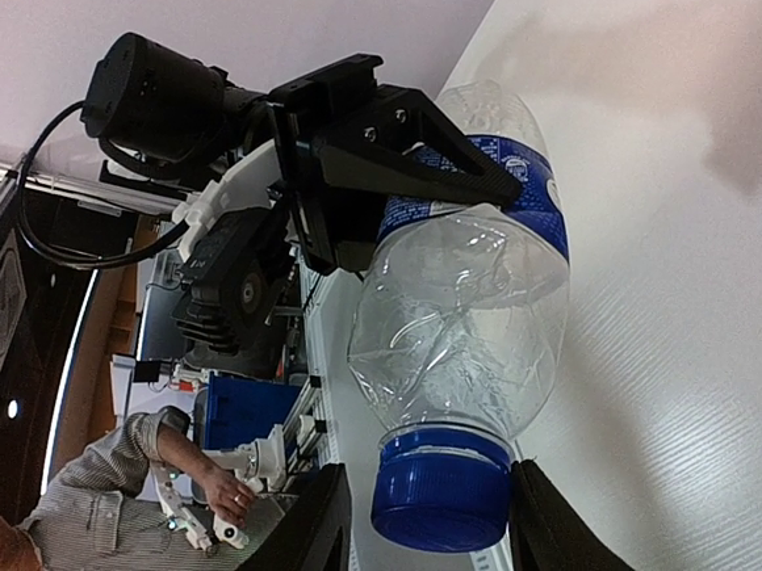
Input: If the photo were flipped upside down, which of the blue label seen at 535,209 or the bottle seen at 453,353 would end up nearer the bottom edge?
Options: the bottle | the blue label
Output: the blue label
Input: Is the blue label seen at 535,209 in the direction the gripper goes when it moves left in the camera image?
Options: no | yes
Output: no
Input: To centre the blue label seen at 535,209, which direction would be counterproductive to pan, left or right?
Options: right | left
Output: left
